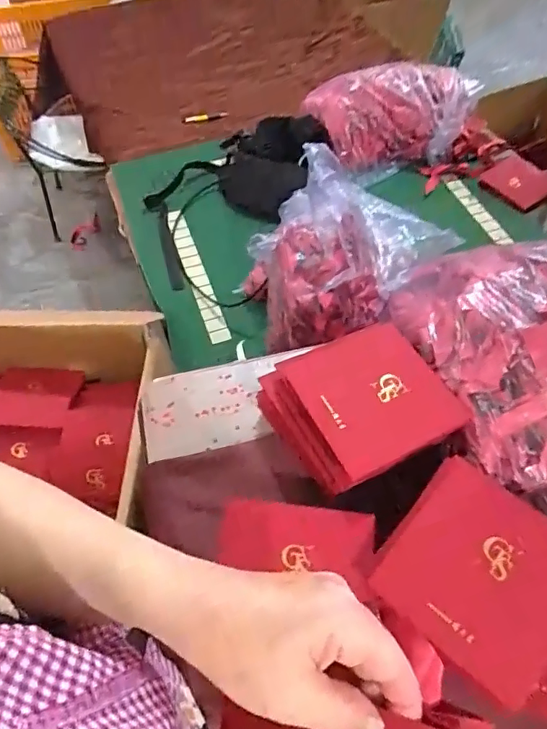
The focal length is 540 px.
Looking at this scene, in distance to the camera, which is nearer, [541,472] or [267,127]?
[541,472]

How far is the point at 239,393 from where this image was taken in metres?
0.658

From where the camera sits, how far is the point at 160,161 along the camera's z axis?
50.37 inches

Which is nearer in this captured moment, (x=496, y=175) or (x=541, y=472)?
(x=541, y=472)

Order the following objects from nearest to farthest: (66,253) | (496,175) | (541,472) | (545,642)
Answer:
(545,642), (541,472), (496,175), (66,253)

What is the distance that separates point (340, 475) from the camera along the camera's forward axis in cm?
54.1

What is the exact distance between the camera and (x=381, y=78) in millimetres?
1254

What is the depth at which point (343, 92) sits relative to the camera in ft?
4.079

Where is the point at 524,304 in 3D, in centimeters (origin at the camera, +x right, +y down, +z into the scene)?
(26.2, -6.2, 56.2)

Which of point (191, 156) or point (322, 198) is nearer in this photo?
point (322, 198)

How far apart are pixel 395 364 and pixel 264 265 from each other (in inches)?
20.66

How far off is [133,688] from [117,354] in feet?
2.370

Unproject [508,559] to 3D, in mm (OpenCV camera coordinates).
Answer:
(196, 162, 449)

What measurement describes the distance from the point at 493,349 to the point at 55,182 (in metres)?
1.991

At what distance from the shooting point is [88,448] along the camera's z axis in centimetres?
85.0

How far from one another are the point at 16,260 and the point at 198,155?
0.844m

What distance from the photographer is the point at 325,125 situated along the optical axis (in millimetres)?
1296

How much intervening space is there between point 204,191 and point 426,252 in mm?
729

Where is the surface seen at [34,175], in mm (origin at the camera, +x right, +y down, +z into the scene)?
(-974, -771, 2197)

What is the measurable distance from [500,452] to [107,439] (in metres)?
0.592

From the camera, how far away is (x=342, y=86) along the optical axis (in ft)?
4.096

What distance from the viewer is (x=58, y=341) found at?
911 millimetres

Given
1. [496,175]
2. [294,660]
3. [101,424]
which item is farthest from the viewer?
[496,175]
